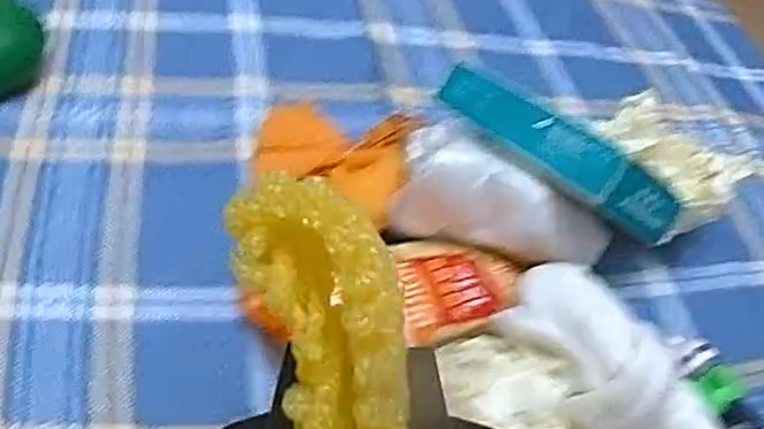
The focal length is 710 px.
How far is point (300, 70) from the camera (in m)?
0.31
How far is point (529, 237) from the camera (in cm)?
22.5
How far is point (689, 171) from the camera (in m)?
0.26
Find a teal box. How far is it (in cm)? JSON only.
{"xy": [552, 146], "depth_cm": 22.2}
